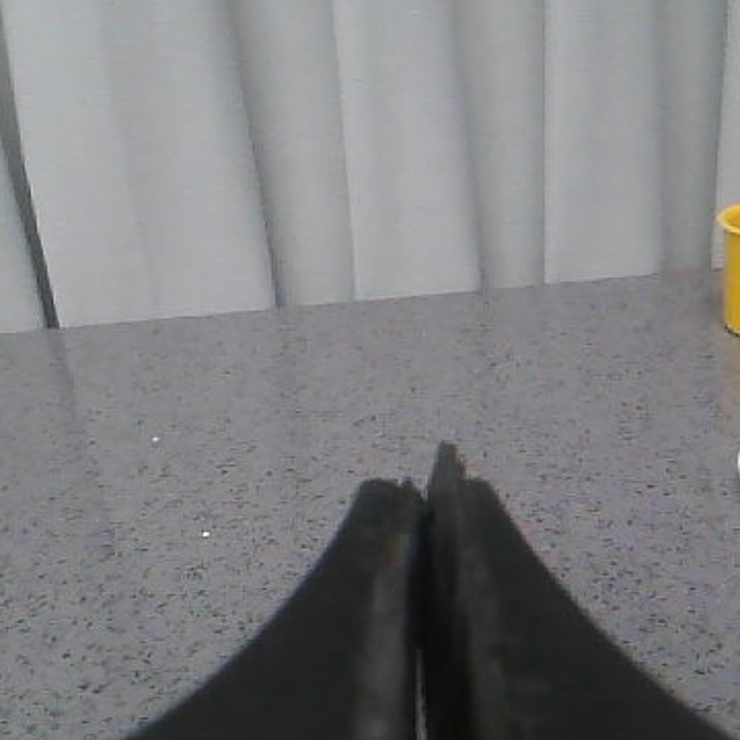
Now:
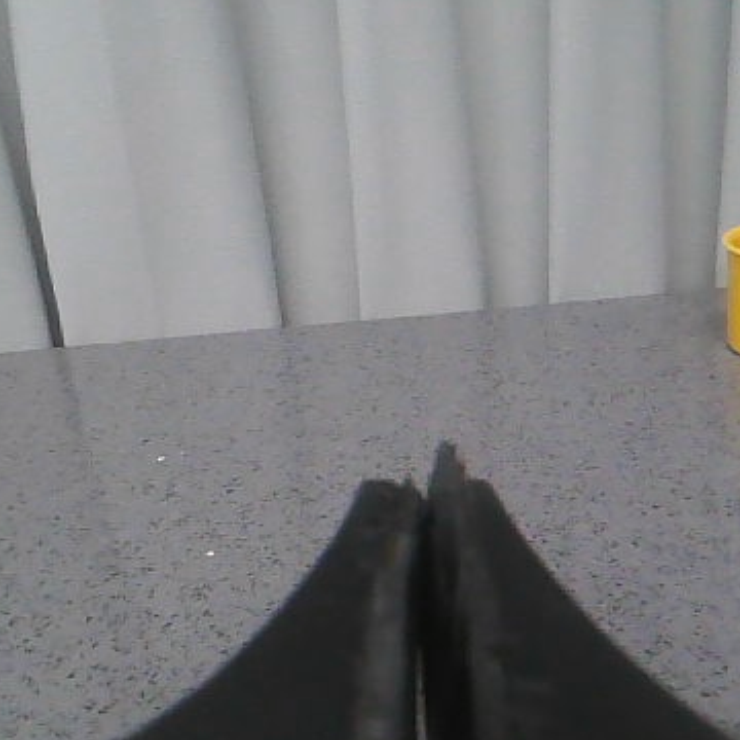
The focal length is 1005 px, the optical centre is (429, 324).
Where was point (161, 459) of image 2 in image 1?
[156, 440]
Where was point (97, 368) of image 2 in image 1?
[91, 349]
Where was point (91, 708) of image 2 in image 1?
[86, 687]
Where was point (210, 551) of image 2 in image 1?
[205, 532]
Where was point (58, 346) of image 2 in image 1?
[52, 327]
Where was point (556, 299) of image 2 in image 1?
[551, 279]
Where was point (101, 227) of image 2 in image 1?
[95, 207]
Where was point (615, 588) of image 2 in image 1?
[610, 568]
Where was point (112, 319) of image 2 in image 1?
[106, 300]
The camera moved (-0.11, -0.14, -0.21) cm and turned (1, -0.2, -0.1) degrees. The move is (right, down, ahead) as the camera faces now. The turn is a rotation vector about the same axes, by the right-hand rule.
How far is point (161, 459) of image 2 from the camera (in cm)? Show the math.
Match in image 1: (156, 440)
Lens distortion: small
Corrected for the turn = (156, 440) rotated by (-1, 0.2, 0.1) degrees = (159, 457)
Disparity in x = 159 - 161 = -2 px, too small to triangulate
Depth by eye ≈ 53.8 cm
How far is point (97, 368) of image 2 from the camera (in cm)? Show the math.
Match in image 1: (91, 349)
Lens distortion: small
Corrected for the turn = (91, 349) rotated by (-1, 0.2, 0.1) degrees = (95, 366)
Disparity in x = 95 - 97 = -2 px, too small to triangulate
Depth by eye ≈ 66.3 cm
